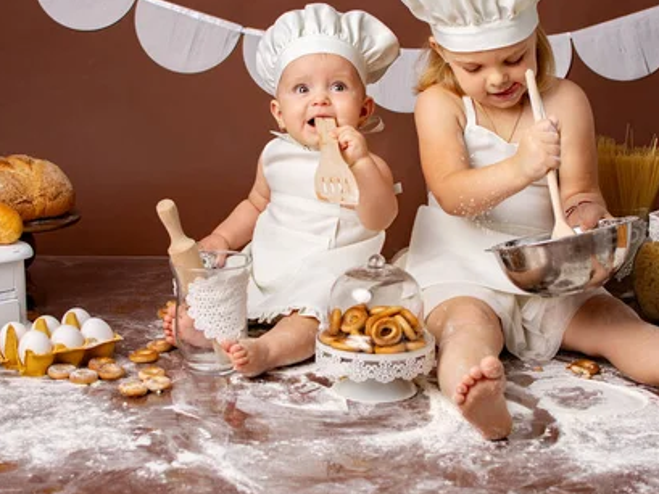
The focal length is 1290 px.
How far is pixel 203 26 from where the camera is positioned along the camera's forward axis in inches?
106

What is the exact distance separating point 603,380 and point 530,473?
0.39 meters

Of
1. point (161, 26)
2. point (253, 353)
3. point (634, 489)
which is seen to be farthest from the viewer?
point (161, 26)

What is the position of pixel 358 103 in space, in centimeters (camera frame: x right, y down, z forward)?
(5, -23, 204)

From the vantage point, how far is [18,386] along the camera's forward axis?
75.1 inches

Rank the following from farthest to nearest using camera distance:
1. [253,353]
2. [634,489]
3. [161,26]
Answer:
[161,26] > [253,353] > [634,489]

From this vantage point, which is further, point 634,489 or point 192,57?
point 192,57

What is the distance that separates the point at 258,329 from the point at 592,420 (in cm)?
65

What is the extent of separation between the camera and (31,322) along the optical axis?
213 centimetres

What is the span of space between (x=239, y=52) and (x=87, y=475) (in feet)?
4.51

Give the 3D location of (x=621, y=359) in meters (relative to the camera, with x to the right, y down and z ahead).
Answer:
(0.44, 0.17, 1.92)

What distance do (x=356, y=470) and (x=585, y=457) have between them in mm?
292

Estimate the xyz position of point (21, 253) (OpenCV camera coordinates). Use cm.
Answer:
(-49, 1, 204)

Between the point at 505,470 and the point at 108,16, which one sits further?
the point at 108,16

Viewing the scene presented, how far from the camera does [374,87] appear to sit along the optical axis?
8.89 feet

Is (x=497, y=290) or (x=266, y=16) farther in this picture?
(x=266, y=16)

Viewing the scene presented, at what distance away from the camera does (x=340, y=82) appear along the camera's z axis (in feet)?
6.68

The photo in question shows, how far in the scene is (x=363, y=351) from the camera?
1.76 meters

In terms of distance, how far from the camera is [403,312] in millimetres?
1785

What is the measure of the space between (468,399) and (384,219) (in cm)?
47

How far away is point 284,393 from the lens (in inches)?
73.9

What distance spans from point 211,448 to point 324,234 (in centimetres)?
54

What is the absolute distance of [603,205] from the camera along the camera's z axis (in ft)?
6.66
